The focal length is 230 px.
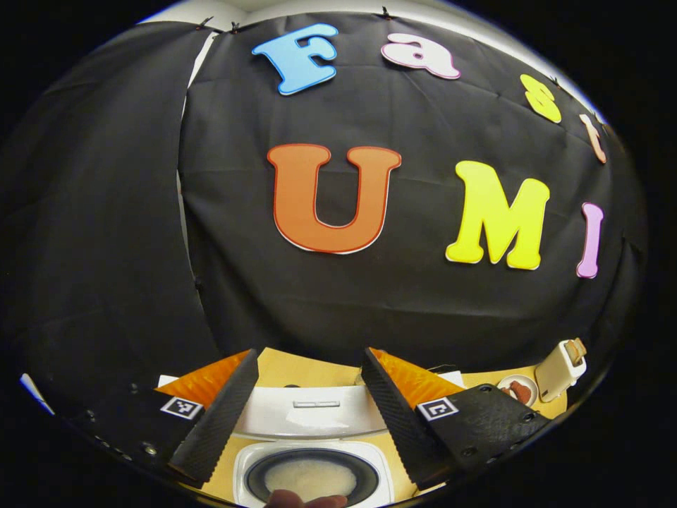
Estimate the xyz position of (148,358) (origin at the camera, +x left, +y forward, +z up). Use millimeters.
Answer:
(531, 398, -340)

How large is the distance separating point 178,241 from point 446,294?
0.722 metres

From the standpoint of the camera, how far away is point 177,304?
49.9cm

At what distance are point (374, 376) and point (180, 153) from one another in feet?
2.262

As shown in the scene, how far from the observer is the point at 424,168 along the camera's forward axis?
0.460 m

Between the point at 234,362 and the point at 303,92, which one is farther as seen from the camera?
the point at 303,92

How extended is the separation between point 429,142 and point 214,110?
56.8 cm

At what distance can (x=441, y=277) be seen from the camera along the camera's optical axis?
0.520m

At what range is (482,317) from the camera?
52.9 cm

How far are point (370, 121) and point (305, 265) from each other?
0.427 meters

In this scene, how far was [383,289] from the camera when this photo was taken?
53.7 centimetres

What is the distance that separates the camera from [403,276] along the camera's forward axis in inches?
20.75

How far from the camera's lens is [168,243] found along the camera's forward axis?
0.460m

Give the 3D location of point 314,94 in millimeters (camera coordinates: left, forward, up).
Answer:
(47, 423, 447)

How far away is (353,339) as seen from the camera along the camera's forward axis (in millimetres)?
573

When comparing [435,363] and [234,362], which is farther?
[435,363]

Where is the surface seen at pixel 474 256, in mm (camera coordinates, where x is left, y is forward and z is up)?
(-347, 496, -6)

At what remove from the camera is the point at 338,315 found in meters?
0.560

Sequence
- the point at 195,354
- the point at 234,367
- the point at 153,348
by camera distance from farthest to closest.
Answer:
the point at 195,354 → the point at 153,348 → the point at 234,367

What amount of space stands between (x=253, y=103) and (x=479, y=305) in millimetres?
871

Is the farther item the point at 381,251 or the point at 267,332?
the point at 267,332

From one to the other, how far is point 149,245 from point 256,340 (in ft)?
1.503

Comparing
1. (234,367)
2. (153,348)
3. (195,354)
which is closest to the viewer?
(234,367)
